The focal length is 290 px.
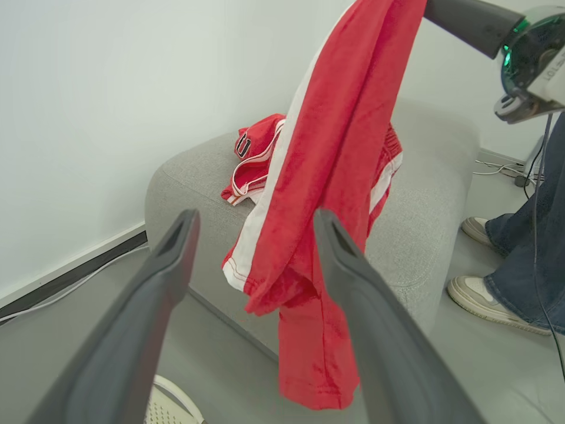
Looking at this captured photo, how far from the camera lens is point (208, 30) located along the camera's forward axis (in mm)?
638

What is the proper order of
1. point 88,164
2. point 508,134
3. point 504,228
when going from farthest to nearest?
point 508,134
point 504,228
point 88,164

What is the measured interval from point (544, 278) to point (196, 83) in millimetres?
855

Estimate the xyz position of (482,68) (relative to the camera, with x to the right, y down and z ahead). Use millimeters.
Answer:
(781, -563, 1172)

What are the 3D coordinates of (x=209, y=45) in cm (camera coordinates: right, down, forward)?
(-17.3, -40.3, 66.1)

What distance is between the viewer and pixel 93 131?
524 millimetres

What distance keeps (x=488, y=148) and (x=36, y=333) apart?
1742mm

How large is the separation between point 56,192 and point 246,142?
39.8cm

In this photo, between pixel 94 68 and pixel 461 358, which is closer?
pixel 94 68

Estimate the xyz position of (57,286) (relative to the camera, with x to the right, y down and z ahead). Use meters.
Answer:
(-0.492, 0.166, 0.572)

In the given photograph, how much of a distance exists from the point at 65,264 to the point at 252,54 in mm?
731

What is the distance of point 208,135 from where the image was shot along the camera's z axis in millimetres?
805

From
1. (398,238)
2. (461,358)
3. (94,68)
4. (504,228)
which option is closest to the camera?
(398,238)

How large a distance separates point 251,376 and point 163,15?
723 mm

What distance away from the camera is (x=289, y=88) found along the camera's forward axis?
1.076m

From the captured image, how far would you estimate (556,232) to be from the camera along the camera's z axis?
586 mm

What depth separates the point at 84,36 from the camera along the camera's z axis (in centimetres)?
43.7

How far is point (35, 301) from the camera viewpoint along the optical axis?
0.537 metres

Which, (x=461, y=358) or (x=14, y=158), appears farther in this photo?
(x=461, y=358)

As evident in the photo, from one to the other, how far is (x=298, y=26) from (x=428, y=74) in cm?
61.8

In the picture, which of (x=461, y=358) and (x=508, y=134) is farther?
(x=508, y=134)

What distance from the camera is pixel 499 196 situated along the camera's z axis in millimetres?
1212

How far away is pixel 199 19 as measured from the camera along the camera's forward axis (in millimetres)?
607
